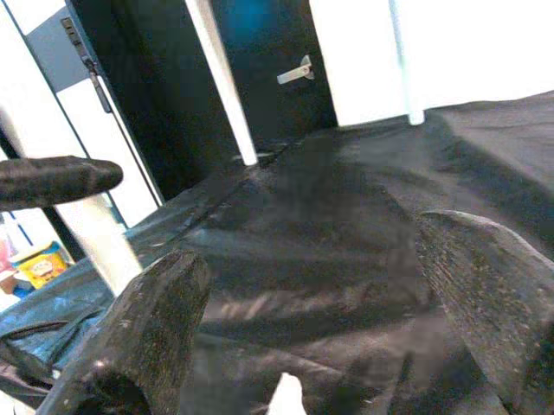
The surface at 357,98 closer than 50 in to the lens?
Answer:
yes
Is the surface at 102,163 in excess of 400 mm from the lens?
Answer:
no
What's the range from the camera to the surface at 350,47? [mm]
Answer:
approximately 780 mm
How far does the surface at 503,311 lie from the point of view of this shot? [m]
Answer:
approximately 0.066 m
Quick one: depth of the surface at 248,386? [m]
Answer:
approximately 0.244 m
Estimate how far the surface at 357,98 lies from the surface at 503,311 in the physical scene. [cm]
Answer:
approximately 80.2 cm
